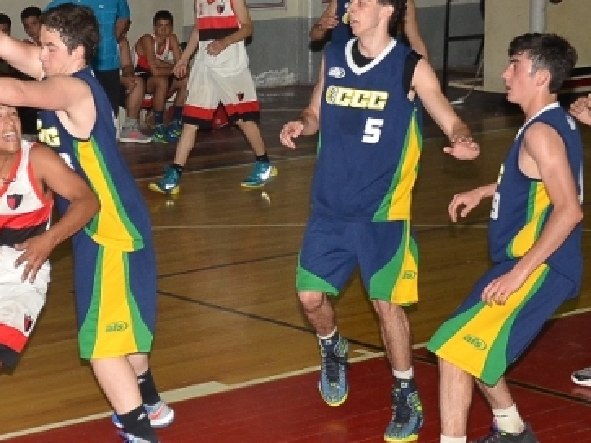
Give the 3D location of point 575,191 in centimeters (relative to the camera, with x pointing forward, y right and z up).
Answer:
(593, 108, 12)

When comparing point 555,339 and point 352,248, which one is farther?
point 555,339

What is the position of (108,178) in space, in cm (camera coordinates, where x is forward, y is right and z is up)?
(609, -75, 17)

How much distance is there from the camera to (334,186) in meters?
6.74

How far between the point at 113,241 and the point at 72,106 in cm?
61

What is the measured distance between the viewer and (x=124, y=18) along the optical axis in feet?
46.6

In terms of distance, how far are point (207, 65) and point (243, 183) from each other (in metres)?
1.08

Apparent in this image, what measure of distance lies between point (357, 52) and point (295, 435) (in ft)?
5.75

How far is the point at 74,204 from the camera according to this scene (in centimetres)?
592

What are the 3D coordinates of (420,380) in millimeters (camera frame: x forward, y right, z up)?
(7792, 636, -806)

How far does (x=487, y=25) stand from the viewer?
1806cm

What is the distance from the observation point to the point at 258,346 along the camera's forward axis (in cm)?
852

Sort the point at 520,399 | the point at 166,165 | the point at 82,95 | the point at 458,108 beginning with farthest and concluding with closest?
the point at 458,108, the point at 166,165, the point at 520,399, the point at 82,95

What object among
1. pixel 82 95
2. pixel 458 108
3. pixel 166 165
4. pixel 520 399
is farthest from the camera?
pixel 458 108

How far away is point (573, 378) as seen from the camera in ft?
25.5

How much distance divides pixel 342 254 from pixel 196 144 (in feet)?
28.7

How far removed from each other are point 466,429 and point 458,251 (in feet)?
14.6

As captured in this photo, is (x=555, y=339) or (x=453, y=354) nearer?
(x=453, y=354)

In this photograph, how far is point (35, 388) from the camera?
7.74 m

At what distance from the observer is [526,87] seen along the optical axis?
609cm

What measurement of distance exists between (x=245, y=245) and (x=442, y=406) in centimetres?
507

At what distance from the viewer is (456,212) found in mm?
6590
